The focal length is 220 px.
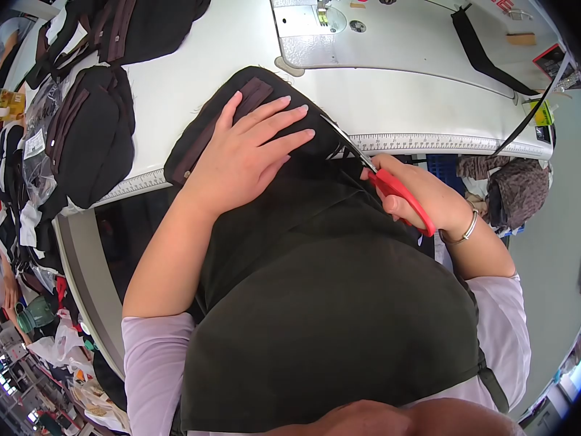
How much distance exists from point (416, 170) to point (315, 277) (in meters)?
0.165

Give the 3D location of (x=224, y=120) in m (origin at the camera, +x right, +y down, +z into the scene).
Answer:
(-0.075, -0.114, 0.235)

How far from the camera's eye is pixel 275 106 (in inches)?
9.17

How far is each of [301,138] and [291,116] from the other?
0.028 metres

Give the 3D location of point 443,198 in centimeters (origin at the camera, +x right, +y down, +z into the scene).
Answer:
(17.1, -2.3, 20.7)

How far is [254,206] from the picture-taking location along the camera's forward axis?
393 millimetres

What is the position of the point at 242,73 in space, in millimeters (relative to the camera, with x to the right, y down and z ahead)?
(-57, -181, 234)

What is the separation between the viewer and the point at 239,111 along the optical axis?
0.242 m

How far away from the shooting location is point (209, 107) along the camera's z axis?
0.243 meters

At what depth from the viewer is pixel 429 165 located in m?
0.871

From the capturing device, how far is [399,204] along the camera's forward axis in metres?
0.203

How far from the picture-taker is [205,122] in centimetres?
24.5

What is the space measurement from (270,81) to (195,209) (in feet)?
0.585

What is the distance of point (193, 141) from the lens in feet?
0.821

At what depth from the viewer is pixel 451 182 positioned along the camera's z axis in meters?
0.723
